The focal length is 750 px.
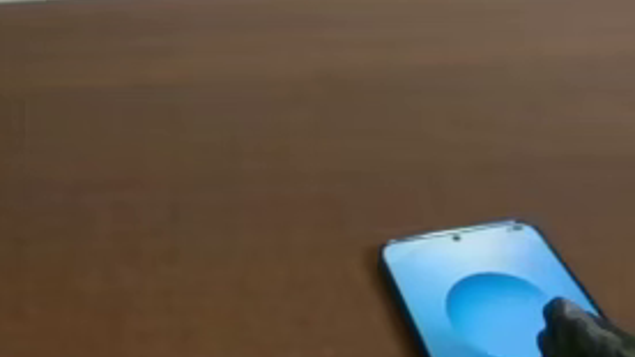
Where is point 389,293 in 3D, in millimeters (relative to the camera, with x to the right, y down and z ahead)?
(30, 50, 347)

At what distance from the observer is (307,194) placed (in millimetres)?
401

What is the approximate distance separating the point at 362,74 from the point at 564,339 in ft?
1.347

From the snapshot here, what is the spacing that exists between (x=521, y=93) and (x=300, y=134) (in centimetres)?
14.3

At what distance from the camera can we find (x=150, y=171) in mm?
414

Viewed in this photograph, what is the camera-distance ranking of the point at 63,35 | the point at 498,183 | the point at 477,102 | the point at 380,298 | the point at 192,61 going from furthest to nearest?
the point at 63,35, the point at 192,61, the point at 477,102, the point at 498,183, the point at 380,298

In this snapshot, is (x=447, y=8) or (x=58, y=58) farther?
(x=447, y=8)

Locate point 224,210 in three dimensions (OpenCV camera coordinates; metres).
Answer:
(-0.049, 0.016, 0.389)

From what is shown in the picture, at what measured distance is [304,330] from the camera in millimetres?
328

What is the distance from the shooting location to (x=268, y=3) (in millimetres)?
594

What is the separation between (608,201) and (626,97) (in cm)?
10.8

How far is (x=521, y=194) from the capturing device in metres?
0.405

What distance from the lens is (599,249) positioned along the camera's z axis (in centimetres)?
37.4

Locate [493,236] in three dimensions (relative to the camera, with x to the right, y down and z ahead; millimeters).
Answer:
(78, 25, 364)

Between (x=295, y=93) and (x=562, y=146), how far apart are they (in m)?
0.158

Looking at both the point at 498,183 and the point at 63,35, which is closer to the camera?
the point at 498,183

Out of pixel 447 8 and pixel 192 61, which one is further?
pixel 447 8

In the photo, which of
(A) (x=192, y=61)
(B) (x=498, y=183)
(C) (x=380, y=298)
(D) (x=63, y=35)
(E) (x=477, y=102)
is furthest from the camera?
(D) (x=63, y=35)

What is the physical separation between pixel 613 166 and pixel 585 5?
0.208 meters

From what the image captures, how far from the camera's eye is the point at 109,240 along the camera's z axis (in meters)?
0.369

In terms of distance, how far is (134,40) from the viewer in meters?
0.542

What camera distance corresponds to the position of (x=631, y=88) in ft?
1.609

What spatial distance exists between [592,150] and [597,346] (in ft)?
1.189
